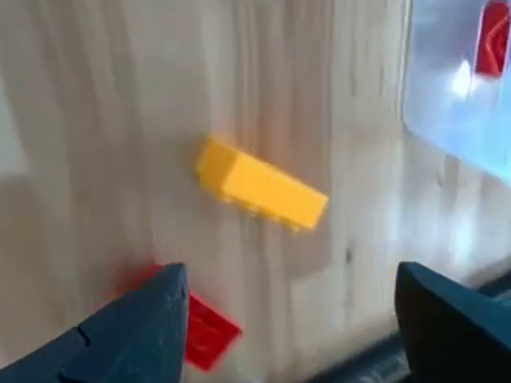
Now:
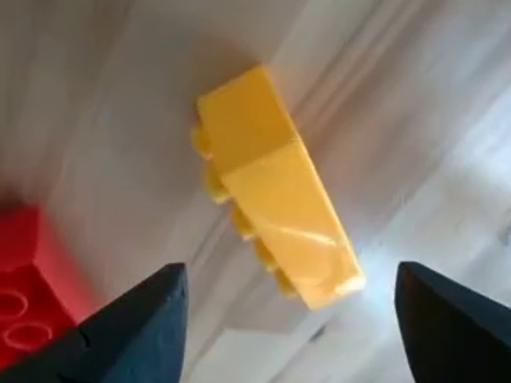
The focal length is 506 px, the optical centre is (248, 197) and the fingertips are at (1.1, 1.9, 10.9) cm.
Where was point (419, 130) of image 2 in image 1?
[305, 105]
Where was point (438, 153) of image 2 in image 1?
[326, 110]
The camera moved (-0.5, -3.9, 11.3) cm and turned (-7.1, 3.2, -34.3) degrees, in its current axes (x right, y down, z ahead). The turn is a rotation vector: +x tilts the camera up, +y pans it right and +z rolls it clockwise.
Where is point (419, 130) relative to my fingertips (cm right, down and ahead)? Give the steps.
Match in image 1: (305, 105)
Lens distortion: small
Without the rotation = (305, 105) rotated by (7.1, -3.2, 34.3) degrees = (340, 85)
Parallax in x = 340 − 419 = -79 px
Pixels from centre = 340 − 248 = 92 px
Depth = (focal length × move right − pixels from centre × move ahead) ÷ parallax = (506 × (-0.5) − 92 × 11.3) ÷ (-79) = (-253 − 1039.6) ÷ (-79) = -1292.6 ÷ (-79) = 16.4 cm
Right of the camera = (x − centre x) × depth ÷ focal length = (419 − 248) × 16.4 ÷ 506 = 5.5 cm
Down from the camera = (y − centre y) × depth ÷ focal length = (130 − 197) × 16.4 ÷ 506 = -2.2 cm
From the fingertips = (right, down, depth) − fingertips = (5.5, -2.2, 16.4) − (1.1, 1.9, 10.9) = (4.4, -4.1, 5.5) cm
Between the fingers? no
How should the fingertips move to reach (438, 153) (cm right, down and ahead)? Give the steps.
Match in image 1: (326, 110)
Lens distortion: small
Without the rotation = (326, 110) rotated by (7.1, -3.2, 34.3) degrees = (355, 101)
Parallax in x = 355 − 438 = -83 px
Pixels from centre = 355 − 248 = 107 px
Depth = (focal length × move right − pixels from centre × move ahead) ÷ parallax = (506 × (-0.5) − 107 × 11.3) ÷ (-83) = (-253 − 1209.1) ÷ (-83) = -1462.1 ÷ (-83) = 17.6 cm
Right of the camera = (x − centre x) × depth ÷ focal length = (438 − 248) × 17.6 ÷ 506 = 6.6 cm
Down from the camera = (y − centre y) × depth ÷ focal length = (153 − 197) × 17.6 ÷ 506 = -1.5 cm
From the fingertips = (right, down, depth) − fingertips = (6.6, -1.5, 17.6) − (1.1, 1.9, 10.9) = (5.5, -3.4, 6.7) cm
Between the fingers? no
